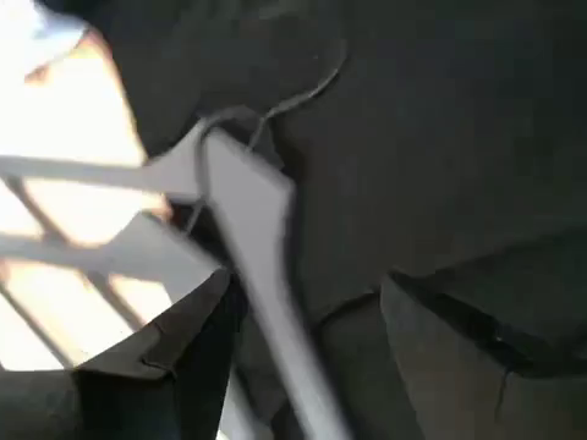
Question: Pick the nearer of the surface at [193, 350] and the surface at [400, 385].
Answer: the surface at [193, 350]

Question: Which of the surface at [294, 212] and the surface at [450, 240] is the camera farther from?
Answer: the surface at [294, 212]

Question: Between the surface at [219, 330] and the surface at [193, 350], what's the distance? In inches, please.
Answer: 0.6 in

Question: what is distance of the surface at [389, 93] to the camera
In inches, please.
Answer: 7.6 in

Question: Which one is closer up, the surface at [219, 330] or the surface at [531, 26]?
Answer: the surface at [219, 330]

